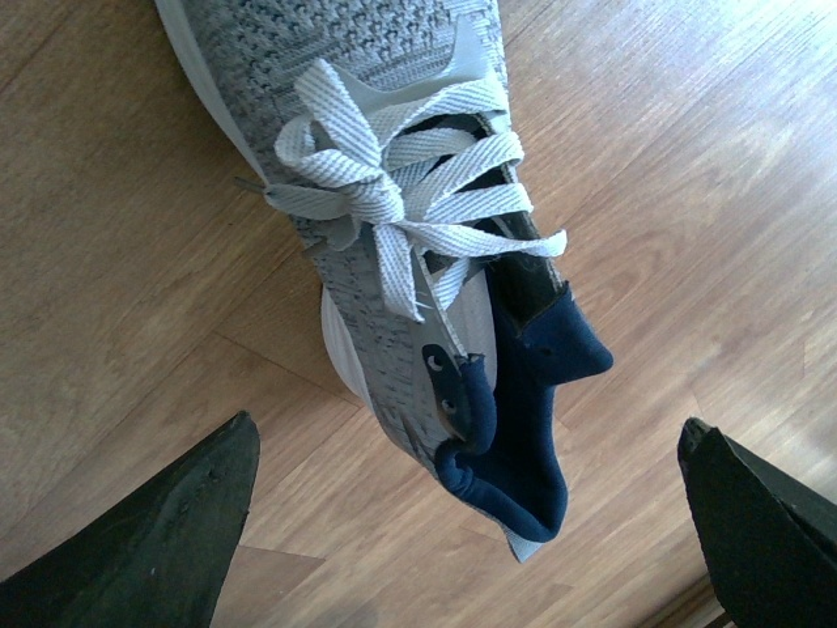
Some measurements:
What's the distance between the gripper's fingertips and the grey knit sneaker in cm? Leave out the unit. 4.0
